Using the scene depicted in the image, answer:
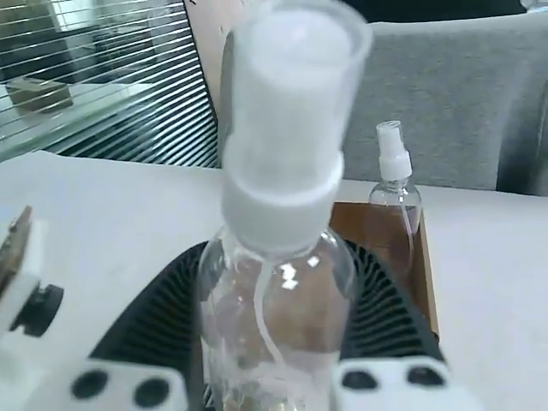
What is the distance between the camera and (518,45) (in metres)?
0.362

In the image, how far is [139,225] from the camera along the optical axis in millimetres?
496

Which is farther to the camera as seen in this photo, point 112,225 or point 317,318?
point 112,225

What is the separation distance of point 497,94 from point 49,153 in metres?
0.748

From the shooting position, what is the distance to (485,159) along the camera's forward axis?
0.422 metres

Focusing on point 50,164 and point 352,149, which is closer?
point 352,149

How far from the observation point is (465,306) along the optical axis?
1.104ft

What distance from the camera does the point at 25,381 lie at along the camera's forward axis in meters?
0.302

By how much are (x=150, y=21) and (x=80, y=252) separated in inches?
41.91

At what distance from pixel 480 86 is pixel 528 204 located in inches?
6.64

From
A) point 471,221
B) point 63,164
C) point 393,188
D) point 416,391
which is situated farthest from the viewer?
point 63,164

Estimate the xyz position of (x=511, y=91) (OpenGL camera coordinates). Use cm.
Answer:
(22.3, 11.1, -37.6)

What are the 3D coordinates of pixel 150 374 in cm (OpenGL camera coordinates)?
(-2.5, -3.2, -7.4)

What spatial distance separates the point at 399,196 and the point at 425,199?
0.683ft

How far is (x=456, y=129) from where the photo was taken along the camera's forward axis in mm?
413

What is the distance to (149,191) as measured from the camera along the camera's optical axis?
1.896 feet

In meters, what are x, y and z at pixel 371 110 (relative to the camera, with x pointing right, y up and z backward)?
(0.101, 0.108, -0.441)

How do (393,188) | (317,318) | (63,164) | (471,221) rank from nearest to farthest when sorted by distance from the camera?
(317,318), (393,188), (471,221), (63,164)

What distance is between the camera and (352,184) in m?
0.516

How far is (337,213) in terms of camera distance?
0.375m

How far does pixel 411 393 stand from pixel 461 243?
1.244ft

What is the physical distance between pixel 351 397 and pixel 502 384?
0.865ft

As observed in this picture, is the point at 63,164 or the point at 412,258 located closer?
the point at 412,258
